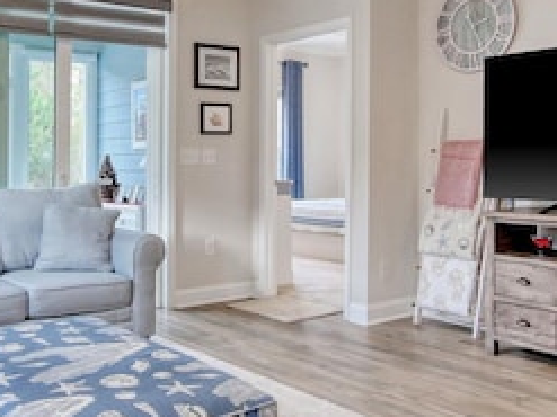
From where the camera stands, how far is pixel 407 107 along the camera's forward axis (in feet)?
16.6

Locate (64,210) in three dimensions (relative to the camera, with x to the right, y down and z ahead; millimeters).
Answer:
(-1272, 5, 4065)

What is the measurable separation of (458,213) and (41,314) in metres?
2.74

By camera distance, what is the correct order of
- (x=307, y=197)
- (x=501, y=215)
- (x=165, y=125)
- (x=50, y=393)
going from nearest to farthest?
(x=50, y=393) < (x=501, y=215) < (x=165, y=125) < (x=307, y=197)

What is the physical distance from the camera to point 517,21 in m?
4.52

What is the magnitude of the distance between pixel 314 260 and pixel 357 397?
430cm

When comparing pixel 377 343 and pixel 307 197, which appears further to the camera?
pixel 307 197

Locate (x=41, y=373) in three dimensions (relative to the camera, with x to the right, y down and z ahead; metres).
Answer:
(-0.73, 0.49, 2.14)

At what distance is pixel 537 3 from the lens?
4.41m

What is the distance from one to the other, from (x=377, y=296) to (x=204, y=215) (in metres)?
1.45

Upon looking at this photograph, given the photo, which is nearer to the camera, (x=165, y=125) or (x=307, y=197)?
(x=165, y=125)

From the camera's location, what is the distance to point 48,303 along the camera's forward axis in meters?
3.62

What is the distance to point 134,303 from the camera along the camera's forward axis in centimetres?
397

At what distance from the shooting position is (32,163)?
4.67m

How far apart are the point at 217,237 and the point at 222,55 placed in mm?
1446

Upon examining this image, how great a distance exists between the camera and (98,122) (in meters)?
5.39

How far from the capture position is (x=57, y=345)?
2418 mm

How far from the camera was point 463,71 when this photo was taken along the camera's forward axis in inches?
190

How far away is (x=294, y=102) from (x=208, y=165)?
4.32 m

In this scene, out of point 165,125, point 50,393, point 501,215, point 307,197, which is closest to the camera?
point 50,393

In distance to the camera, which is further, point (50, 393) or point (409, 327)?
point (409, 327)

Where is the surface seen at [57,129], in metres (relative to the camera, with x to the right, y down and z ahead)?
(-1.54, -0.55, 4.71)

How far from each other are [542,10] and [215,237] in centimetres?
282
